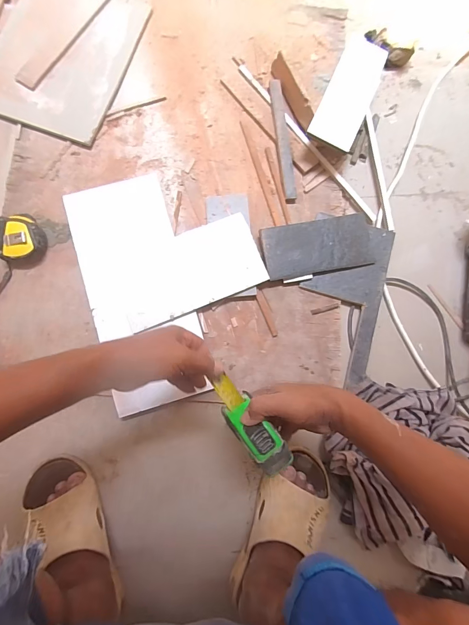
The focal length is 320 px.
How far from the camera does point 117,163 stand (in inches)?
23.62

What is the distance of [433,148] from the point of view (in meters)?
0.661

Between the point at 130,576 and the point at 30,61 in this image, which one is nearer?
the point at 130,576

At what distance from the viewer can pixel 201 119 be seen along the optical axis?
24.27 inches

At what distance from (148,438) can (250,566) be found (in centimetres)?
24.4

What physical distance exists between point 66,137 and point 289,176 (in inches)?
16.35

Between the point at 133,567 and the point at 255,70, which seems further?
the point at 255,70

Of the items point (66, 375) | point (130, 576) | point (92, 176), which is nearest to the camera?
point (66, 375)

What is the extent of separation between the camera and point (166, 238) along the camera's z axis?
0.571 m

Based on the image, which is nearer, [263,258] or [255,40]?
[263,258]

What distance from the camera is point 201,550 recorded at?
51.3 cm

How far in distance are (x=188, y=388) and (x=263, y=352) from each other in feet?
0.646

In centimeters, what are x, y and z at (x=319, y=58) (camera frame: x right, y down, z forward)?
(15.5, -46.5, 59.2)

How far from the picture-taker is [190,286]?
56.0 cm

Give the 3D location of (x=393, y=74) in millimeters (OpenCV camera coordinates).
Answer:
(333, -498, 677)

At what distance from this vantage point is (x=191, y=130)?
612mm

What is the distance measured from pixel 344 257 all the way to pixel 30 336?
22.04 inches

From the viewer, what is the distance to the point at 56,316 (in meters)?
0.553

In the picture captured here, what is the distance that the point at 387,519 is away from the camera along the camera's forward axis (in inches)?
19.16

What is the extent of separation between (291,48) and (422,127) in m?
0.302

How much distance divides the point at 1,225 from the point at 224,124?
43.5 cm

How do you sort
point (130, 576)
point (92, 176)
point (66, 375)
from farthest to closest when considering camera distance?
point (92, 176)
point (130, 576)
point (66, 375)

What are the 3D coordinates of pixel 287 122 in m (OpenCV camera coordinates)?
(0.101, -0.361, 0.615)
